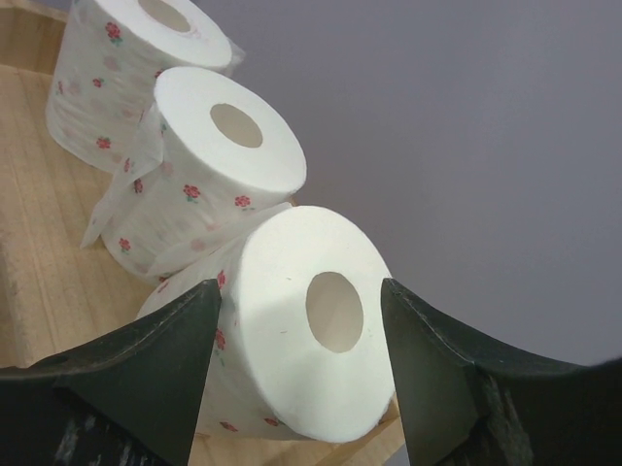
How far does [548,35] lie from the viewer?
1.012 feet

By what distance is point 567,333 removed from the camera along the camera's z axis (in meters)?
0.342

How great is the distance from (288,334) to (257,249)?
37mm

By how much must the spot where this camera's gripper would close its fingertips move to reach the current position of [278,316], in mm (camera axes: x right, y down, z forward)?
(-8, 13, 6)

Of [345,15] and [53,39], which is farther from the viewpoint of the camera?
[345,15]

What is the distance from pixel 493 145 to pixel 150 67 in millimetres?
292

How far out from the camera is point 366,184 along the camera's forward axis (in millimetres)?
436

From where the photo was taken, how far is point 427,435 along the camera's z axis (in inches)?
3.42

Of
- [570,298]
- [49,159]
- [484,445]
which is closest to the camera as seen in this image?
[484,445]

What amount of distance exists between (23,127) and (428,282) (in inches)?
15.26

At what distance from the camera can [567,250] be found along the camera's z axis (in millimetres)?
330

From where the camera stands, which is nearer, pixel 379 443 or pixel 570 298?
pixel 379 443

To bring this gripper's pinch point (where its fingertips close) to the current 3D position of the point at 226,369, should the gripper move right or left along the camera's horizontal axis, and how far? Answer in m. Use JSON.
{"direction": "left", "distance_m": 0.029}

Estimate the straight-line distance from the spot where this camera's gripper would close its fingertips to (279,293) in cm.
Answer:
1.5

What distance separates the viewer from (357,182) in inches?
17.42

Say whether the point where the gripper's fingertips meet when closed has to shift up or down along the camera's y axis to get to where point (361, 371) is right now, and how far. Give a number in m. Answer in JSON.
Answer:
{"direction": "down", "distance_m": 0.042}

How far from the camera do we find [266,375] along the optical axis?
14.3cm

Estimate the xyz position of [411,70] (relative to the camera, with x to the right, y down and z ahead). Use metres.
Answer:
(0.098, -0.165, 0.381)

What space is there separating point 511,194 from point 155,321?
34.0cm

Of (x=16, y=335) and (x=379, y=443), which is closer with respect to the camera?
(x=16, y=335)

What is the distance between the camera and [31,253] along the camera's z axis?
0.231 m

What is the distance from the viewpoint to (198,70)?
0.826ft

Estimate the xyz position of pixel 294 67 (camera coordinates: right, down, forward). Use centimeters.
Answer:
(-2.3, -20.6, 46.8)

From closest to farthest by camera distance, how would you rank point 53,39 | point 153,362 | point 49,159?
point 153,362 < point 49,159 < point 53,39

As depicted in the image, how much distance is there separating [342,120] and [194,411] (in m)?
0.380

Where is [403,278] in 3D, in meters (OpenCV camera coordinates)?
(0.101, 0.049, 0.430)

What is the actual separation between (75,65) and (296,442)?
0.298m
